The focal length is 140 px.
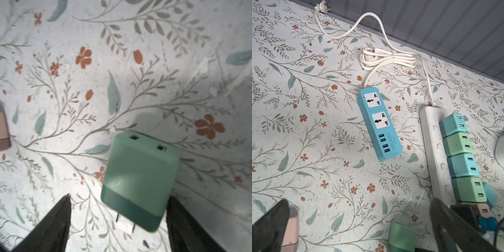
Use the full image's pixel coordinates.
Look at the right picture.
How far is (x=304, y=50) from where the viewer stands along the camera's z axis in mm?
345

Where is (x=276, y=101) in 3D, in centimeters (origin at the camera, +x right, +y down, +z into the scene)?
(-21.7, -5.0, 27.6)

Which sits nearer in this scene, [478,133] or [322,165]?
[322,165]

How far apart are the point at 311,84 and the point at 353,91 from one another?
0.104 metres

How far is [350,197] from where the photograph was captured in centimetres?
26.8

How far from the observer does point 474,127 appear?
46.4 centimetres

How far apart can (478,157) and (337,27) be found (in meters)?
0.530

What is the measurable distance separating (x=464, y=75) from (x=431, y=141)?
33.1 centimetres

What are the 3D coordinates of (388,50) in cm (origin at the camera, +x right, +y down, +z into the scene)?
(2.8, -22.4, 45.7)

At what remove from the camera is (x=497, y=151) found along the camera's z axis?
0.444 meters

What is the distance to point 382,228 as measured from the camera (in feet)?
0.890

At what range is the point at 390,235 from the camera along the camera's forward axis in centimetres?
26.0

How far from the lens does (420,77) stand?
46.4cm

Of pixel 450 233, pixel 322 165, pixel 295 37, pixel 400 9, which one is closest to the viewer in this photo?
pixel 450 233

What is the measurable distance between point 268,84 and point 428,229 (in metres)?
0.444

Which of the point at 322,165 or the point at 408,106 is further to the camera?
the point at 408,106

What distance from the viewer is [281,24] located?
34.6 centimetres
